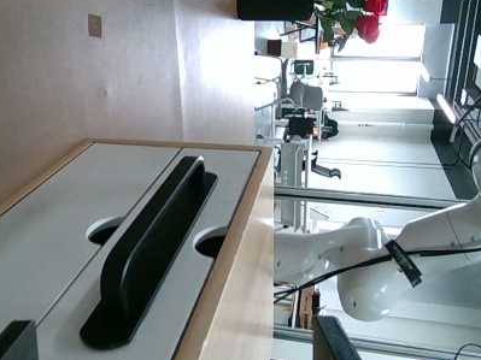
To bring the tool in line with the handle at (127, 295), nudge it left.
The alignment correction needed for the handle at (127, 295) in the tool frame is 3.3 centimetres left and 2.2 centimetres down.
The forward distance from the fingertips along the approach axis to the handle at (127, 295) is 8.2 centimetres.
